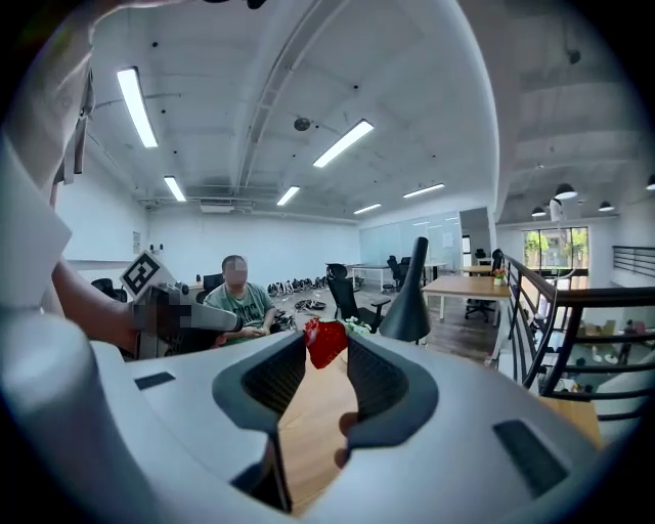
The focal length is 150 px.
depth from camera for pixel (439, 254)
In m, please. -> 4.35
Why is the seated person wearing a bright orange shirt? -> The shirt is actually green, not orange.
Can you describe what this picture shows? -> A gripper holds a red strawberry in a large white-walled room, with a seated person, office chairs, tables and a dark railing in the background.
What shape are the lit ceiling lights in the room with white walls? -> Long, thin rectangles
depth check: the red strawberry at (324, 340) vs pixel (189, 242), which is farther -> pixel (189, 242)
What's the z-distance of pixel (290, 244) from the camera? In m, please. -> 5.55
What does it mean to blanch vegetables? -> Boil them briefly, then cool them in ice water
